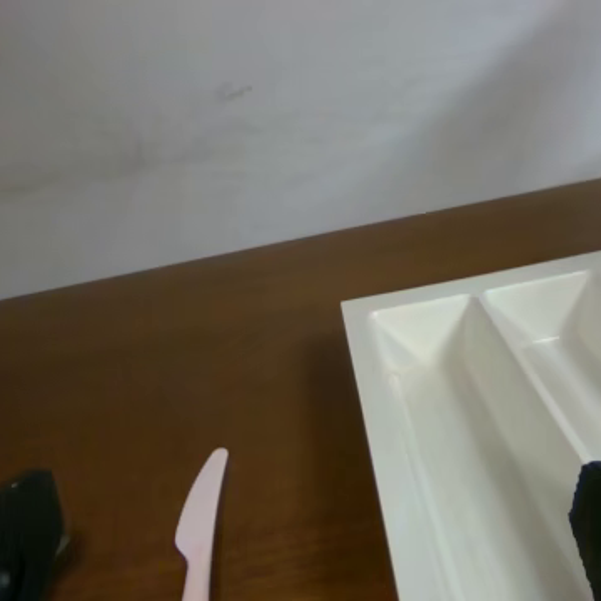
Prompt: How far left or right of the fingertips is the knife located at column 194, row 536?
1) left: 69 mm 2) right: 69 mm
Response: 1

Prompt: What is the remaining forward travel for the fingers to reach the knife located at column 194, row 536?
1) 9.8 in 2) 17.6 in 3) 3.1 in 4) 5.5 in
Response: 4

